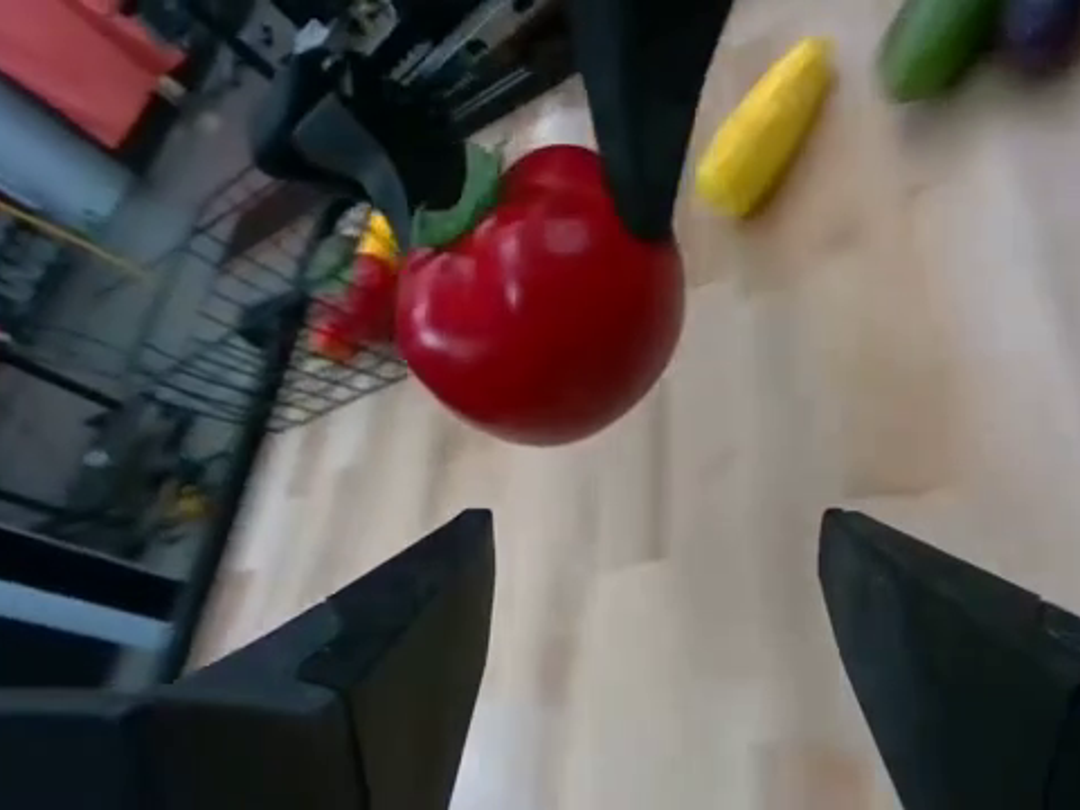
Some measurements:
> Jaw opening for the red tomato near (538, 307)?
I'd say 5.4 cm.
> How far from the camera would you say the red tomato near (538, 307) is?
Depth: 14.5 cm.
